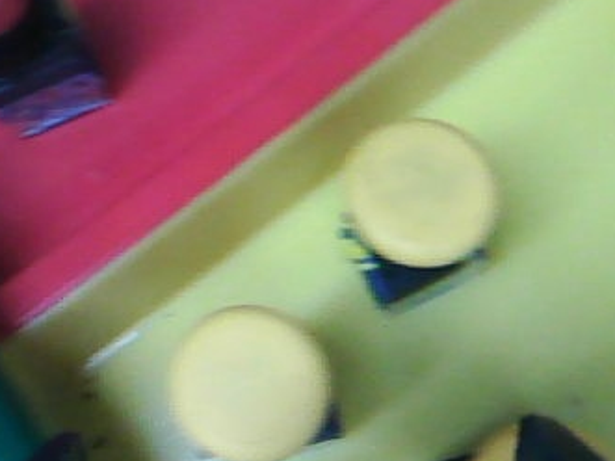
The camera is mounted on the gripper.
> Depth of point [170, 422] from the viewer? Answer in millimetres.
283 mm
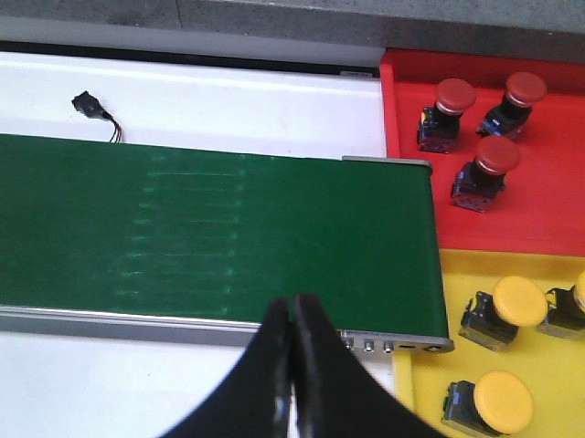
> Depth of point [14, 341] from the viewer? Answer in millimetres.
365 mm
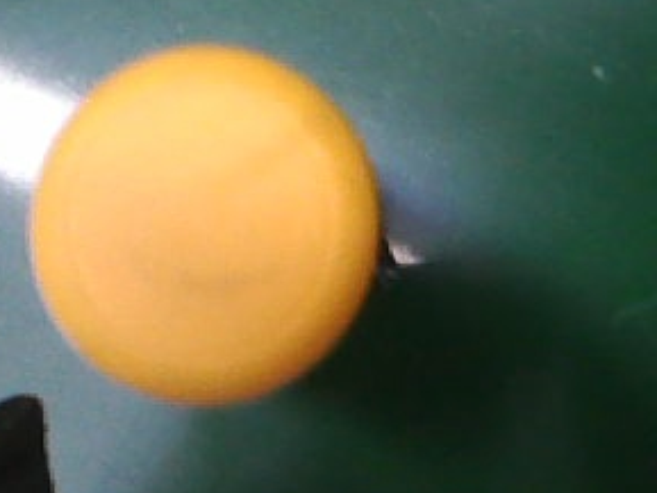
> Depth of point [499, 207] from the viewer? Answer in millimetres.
192 mm
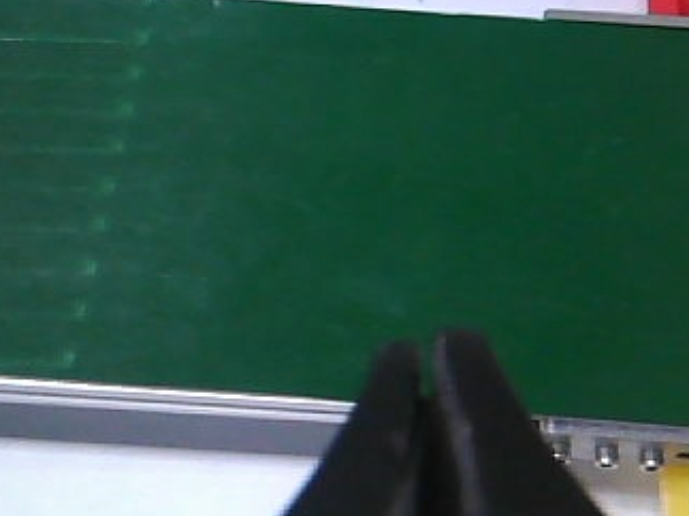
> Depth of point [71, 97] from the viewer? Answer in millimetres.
373 mm
